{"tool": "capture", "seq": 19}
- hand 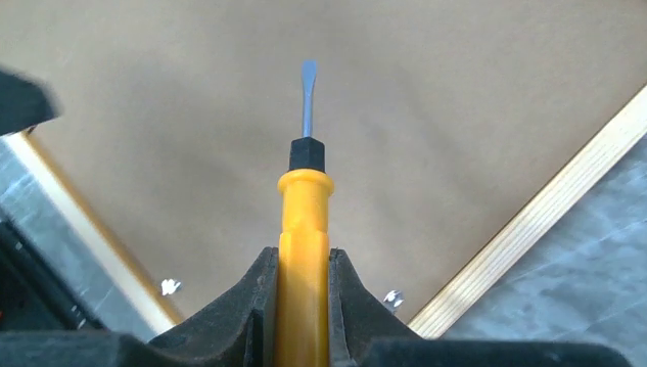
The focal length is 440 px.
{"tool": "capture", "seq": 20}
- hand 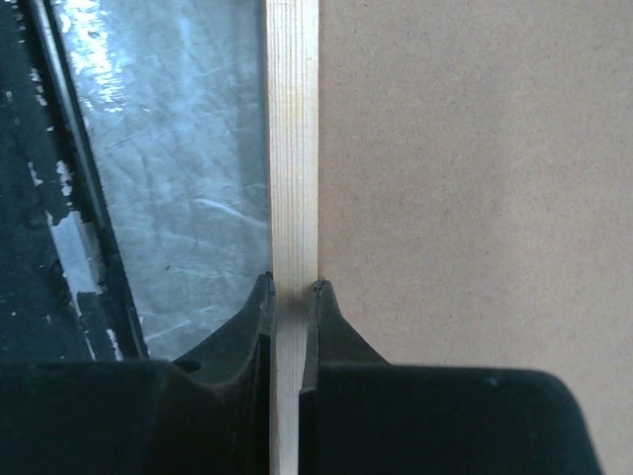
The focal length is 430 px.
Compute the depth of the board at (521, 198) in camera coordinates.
156 millimeters.
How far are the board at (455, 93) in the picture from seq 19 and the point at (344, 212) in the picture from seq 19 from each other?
88 millimeters.
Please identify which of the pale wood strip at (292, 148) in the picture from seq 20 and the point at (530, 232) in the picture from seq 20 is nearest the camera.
The pale wood strip at (292, 148) in the picture from seq 20.
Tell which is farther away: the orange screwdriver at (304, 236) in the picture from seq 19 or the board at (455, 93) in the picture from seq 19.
The board.
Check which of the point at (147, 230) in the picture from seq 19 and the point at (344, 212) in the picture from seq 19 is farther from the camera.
The point at (147, 230) in the picture from seq 19.
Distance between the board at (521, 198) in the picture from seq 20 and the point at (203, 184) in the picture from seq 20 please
114 millimeters.
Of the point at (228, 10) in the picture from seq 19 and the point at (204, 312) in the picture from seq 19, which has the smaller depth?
The point at (204, 312) in the picture from seq 19.
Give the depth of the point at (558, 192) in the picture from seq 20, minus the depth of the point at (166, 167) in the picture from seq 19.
-139 millimeters.
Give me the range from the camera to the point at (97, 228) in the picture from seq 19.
309 millimeters.
